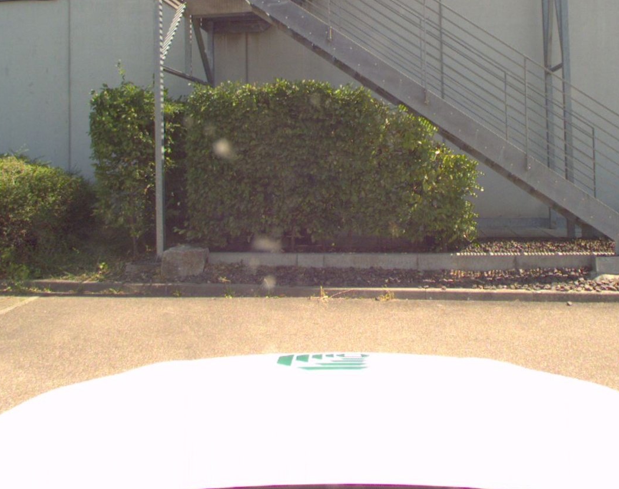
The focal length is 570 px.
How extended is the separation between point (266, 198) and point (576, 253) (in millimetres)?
3311

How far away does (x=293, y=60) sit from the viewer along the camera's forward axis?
8212mm

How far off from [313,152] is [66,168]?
15.9 feet

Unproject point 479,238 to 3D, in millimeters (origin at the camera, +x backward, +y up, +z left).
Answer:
(-7204, 85, -2125)

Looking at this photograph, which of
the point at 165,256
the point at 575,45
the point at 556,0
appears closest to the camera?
the point at 165,256

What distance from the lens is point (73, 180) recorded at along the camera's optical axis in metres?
7.26

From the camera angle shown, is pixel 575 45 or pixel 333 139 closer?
pixel 333 139

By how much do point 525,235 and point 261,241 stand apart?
10.9 feet

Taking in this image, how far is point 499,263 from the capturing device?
6100 mm

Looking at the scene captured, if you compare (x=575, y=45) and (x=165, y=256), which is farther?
(x=575, y=45)

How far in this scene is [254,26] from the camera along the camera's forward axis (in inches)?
323

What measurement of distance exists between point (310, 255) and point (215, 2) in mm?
3504

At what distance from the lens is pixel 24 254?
6.90 m

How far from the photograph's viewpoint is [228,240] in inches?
263

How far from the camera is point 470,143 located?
5.94 metres

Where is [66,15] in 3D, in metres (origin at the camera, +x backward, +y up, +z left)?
(-8.60, 3.56, 3.86)

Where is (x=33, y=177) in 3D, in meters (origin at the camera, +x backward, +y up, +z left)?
(-6.83, 0.81, 3.28)

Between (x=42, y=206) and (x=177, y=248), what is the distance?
5.61ft

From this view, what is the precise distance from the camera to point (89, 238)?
7717mm

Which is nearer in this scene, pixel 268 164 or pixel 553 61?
pixel 268 164

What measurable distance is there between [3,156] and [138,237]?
2901 mm

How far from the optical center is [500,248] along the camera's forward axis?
620 cm

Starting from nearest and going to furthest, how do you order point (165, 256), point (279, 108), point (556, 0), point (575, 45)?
1. point (279, 108)
2. point (165, 256)
3. point (556, 0)
4. point (575, 45)
